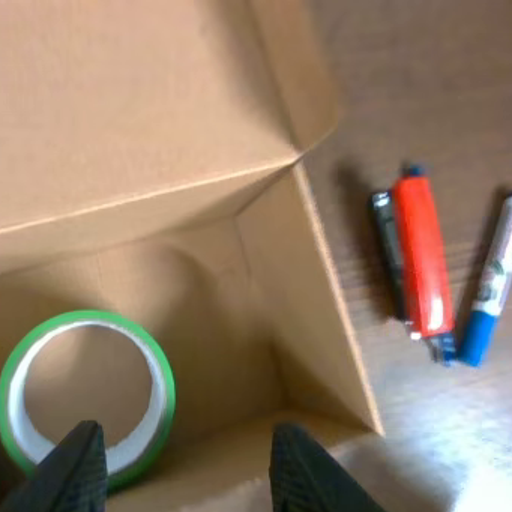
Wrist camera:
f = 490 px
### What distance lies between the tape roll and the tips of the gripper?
Close to 16.3 centimetres.

